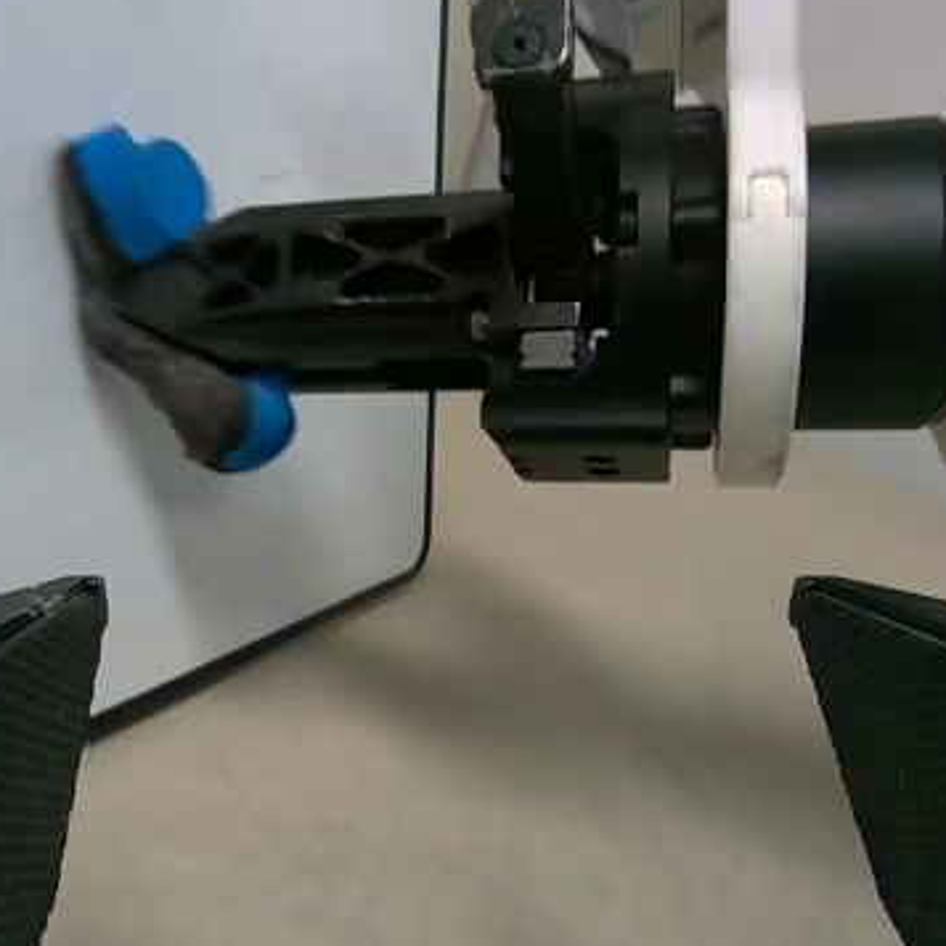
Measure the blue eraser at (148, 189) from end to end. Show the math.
Physical size: about 2.3 cm
Opposite edges: (118, 129), (175, 243)
Apparent size = sqrt((175 - 118)^2 + (243 - 129)^2) = 127 px
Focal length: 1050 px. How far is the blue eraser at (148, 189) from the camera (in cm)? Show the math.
Distance = focal length * physical size / apparent size = 1050 * 2.3 / 127 = 19.0 cm
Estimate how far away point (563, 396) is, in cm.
16.1
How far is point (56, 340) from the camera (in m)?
0.198
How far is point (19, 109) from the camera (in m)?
0.180
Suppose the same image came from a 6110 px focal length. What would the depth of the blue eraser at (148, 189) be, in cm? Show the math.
Distance = focal length * physical size / apparent size = 6110 * 2.3 / 127 = 110.7 cm
